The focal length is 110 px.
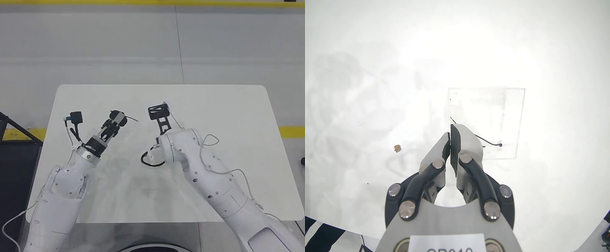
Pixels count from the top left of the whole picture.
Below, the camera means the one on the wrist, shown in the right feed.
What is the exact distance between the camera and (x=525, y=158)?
0.206 meters

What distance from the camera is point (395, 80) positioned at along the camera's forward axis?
0.170 metres

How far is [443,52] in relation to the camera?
16.3cm

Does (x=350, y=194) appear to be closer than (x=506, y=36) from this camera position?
No

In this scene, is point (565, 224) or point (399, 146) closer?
point (399, 146)

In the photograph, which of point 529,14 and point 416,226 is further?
point 529,14

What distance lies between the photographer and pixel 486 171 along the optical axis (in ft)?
0.685

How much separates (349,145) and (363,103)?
77 millimetres

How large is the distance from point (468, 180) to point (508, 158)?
15.3 centimetres

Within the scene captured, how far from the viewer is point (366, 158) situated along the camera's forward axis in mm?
195

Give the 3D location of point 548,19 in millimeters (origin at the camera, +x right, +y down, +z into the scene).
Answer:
(141, -157, 153)

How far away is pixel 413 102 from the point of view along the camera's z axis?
0.586ft

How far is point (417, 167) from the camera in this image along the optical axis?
7.99 inches

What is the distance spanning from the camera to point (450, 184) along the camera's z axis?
211 millimetres

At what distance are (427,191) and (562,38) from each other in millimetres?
271

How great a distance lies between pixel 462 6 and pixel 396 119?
0.622ft

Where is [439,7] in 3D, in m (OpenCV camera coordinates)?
(-0.021, -0.160, 0.148)
